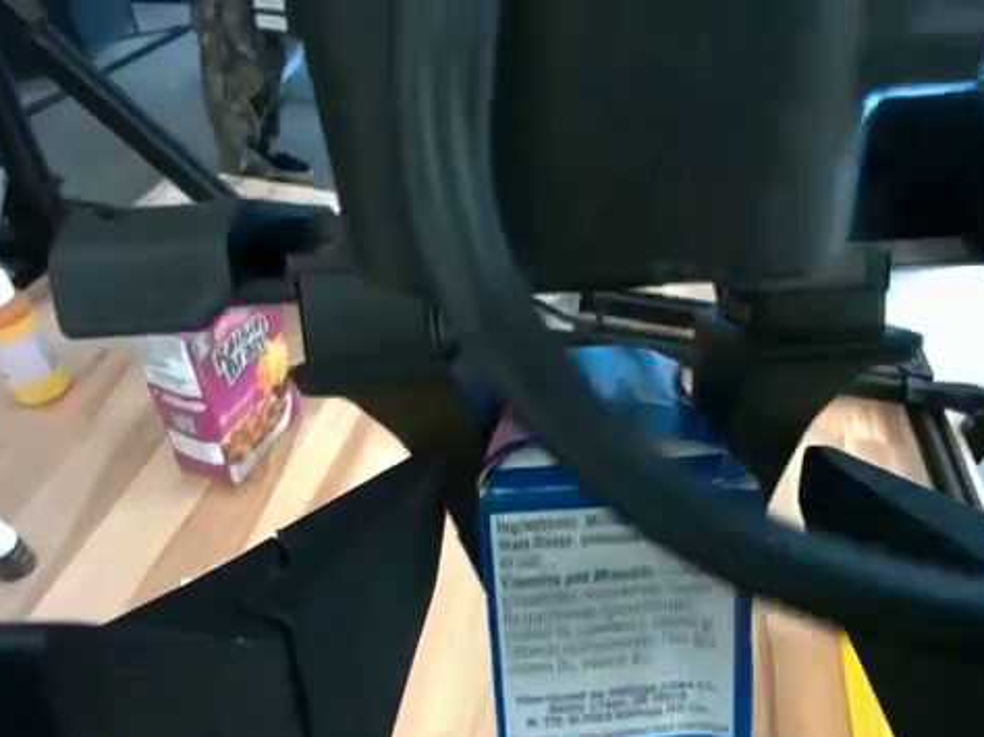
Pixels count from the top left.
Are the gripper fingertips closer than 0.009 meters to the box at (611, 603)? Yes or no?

No.

